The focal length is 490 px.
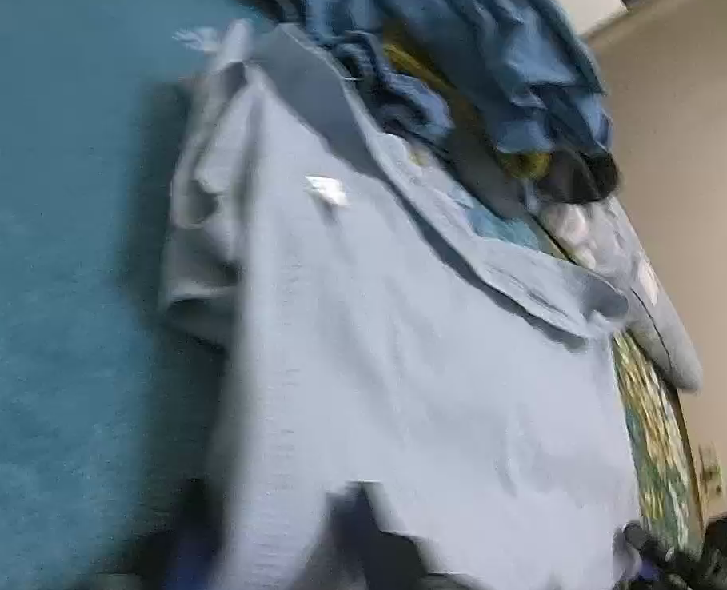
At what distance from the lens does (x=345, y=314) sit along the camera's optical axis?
0.155 m

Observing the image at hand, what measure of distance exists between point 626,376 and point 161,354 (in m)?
0.605

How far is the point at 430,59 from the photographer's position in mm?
355

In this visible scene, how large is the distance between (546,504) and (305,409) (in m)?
0.173

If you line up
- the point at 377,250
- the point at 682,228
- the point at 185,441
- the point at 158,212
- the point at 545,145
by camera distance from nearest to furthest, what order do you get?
the point at 185,441 → the point at 158,212 → the point at 377,250 → the point at 545,145 → the point at 682,228

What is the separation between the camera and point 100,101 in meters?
0.152

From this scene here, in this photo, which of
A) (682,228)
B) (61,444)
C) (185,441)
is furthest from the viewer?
(682,228)

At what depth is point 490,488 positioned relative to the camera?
0.642 feet

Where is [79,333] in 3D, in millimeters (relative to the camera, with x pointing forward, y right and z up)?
(109, -71, -8)

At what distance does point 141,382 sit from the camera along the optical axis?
4.58 inches

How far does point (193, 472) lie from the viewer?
114mm

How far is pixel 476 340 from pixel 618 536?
20.3 centimetres

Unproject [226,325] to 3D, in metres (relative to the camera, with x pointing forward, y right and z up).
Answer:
(0.134, -0.038, -0.008)

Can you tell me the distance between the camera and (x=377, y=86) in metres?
0.307

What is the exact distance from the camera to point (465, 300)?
0.238 metres

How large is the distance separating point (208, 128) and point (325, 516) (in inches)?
4.96

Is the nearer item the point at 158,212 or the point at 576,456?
the point at 158,212

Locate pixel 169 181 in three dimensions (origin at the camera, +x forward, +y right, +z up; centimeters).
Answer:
(15.9, -6.5, 4.1)

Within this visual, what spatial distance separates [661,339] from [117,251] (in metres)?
0.893

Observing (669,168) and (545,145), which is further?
(669,168)

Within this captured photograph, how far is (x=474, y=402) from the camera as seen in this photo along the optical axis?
20.4cm

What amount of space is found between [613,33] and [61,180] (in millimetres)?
3706

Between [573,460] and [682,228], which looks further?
[682,228]
